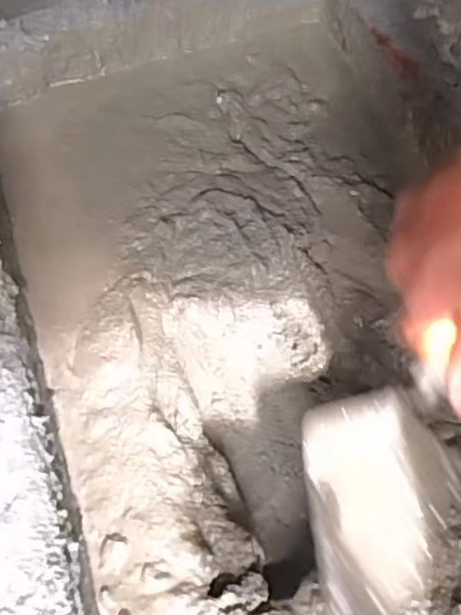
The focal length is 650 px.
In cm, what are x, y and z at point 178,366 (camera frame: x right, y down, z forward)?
(-4.0, 4.1, 51.4)

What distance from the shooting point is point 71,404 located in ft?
1.583

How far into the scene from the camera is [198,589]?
42.6 centimetres

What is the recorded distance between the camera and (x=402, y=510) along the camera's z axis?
15.77 inches

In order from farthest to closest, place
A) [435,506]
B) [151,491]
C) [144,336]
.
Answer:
[144,336] → [151,491] → [435,506]

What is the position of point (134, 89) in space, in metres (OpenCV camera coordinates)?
(-0.095, -0.218, 0.623)

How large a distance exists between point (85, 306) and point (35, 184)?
0.134m

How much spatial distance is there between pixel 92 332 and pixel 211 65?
1.018 feet

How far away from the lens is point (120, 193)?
56.8 cm

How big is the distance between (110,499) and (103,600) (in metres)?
0.057

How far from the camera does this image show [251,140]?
0.596 meters

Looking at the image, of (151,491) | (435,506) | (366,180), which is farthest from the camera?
(366,180)

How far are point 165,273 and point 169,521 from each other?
0.608ft

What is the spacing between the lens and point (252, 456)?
19.84 inches

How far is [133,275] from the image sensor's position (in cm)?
52.5

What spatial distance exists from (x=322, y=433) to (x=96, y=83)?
417 millimetres

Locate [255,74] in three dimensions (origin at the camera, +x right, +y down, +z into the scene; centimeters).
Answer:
(2.5, -24.0, 63.5)

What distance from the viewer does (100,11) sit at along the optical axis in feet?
1.875

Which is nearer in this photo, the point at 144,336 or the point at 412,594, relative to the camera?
the point at 412,594

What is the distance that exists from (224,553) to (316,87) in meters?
0.428

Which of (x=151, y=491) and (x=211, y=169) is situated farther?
(x=211, y=169)

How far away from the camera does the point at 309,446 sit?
392mm
